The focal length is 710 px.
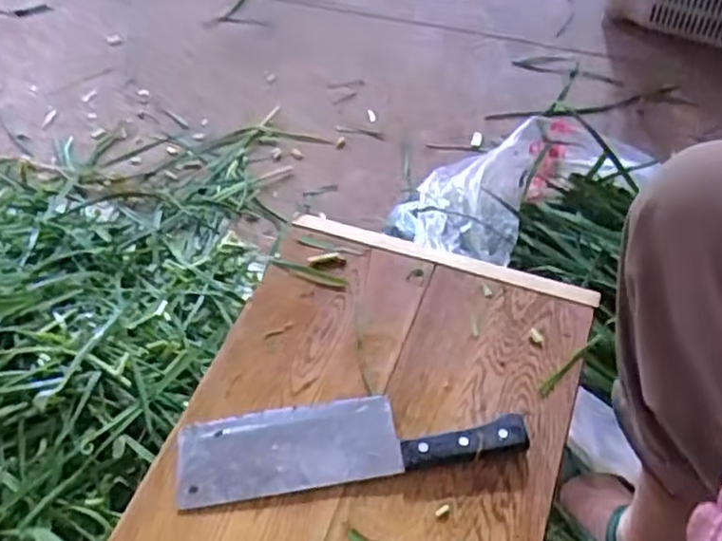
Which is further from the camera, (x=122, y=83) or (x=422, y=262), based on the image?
(x=122, y=83)

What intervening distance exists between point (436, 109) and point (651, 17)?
18.49 inches

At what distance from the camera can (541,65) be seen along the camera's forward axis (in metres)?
1.350

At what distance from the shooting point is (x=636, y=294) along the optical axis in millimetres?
469

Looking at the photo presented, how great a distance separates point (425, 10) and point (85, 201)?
813 millimetres

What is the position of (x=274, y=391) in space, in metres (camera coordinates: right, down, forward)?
(-0.074, 0.103, 0.601)

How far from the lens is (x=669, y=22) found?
4.398 feet

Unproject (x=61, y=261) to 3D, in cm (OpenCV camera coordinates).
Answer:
(-39.3, -1.2, 93.7)

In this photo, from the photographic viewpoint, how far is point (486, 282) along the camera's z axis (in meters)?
0.658

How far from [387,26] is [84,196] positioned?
0.756 m

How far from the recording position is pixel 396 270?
2.223 ft

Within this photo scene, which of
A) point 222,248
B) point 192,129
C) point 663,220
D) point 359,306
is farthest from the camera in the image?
point 192,129

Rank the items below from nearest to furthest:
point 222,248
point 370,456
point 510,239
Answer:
1. point 370,456
2. point 510,239
3. point 222,248

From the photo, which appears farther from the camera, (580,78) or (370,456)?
(580,78)

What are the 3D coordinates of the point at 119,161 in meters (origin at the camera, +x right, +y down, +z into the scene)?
(-0.393, -0.177, 1.157)

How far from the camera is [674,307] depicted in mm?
458

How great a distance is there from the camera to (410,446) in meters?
0.541

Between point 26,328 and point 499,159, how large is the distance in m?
0.603

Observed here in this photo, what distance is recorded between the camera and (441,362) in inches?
23.84

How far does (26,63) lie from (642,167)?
1152mm

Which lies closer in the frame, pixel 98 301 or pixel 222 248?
pixel 98 301

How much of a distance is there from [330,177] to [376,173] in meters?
0.076

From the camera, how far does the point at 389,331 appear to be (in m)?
0.627
